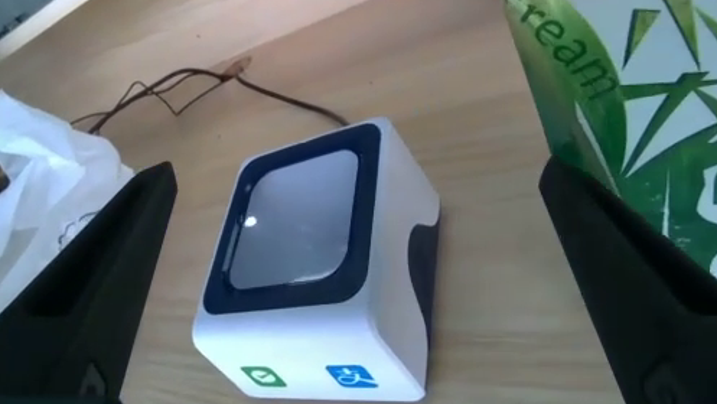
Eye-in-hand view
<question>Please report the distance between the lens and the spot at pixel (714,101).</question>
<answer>Roughly 9.4 centimeters.</answer>
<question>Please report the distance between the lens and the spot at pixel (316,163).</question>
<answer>Roughly 21.6 centimeters.</answer>
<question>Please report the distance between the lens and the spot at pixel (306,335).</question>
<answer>Roughly 16.6 centimeters.</answer>
